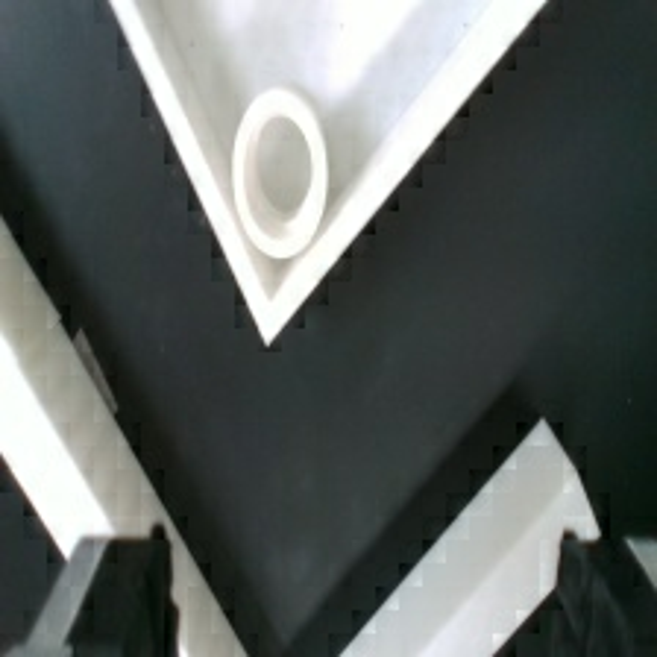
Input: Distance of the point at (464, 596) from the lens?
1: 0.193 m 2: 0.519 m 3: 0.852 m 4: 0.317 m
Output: 1
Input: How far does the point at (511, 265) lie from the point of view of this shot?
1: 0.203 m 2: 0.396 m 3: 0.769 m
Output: 1
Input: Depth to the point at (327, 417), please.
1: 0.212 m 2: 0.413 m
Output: 1
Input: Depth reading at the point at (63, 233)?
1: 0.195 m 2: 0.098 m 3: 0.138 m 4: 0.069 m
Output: 1
